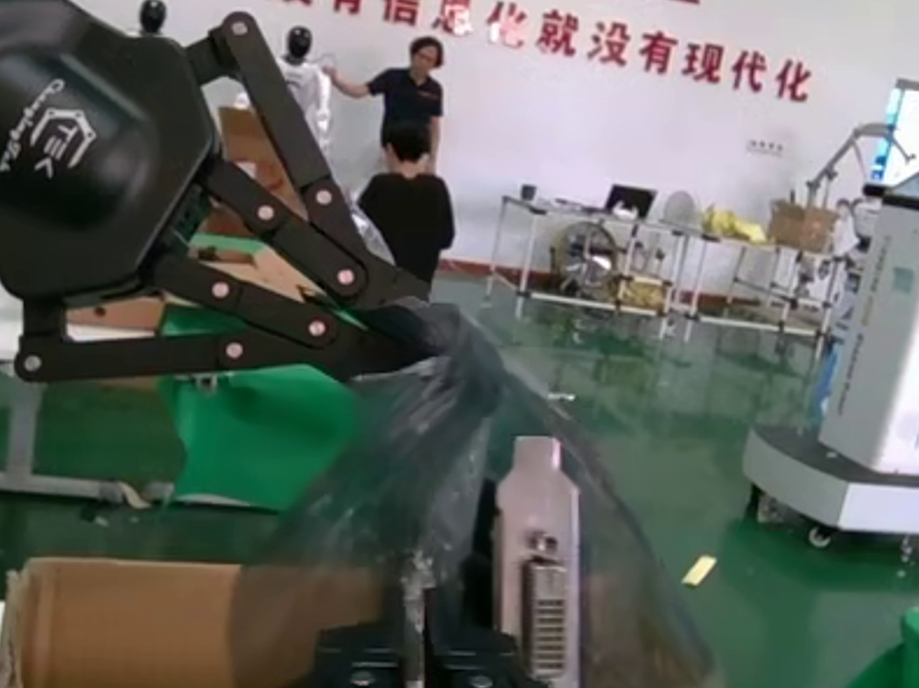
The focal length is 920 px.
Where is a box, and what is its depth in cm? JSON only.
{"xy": [805, 229], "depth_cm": 542.7}
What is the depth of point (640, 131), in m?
5.973
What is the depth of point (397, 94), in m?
5.071
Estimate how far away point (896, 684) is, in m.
0.737
